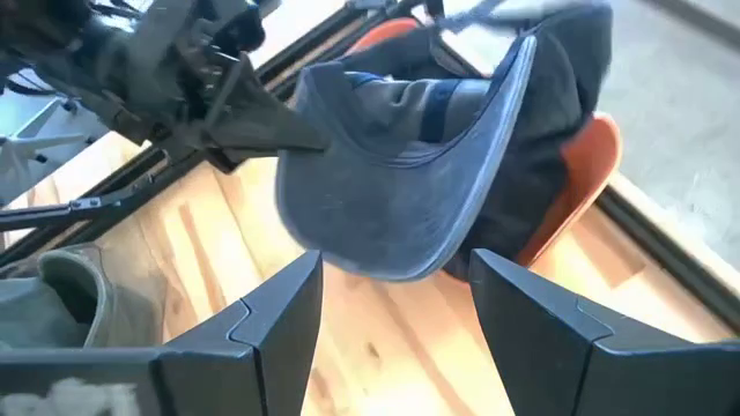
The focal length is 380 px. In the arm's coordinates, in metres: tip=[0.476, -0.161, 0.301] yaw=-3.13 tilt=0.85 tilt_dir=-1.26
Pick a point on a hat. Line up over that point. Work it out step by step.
Hat: pixel (382, 195)
Where the gripper would land: (479, 352)
Offset right in the image ≈ -0.036 m
Offset up in the image ≈ 0.079 m
Image right, in the arm's axes = (cos(yaw), sin(yaw)) = (cos(-3.13), sin(-3.13)) = (-1.000, -0.012)
Image up, in the arm's axes = (-sin(yaw), cos(yaw)) = (0.012, -1.000)
Move = offset right · image right + offset up · image up = -0.036 · (-1.000, -0.012) + 0.079 · (0.012, -1.000) = (0.037, -0.079) m
Target = tip + move = (0.476, -0.161) + (0.037, -0.079) = (0.513, -0.240) m
Distance to move = √(0.037² + (-0.079)²) = 0.087 m
Lined up before the move (within 0.02 m)? 0.087 ≥ 0.02, so no
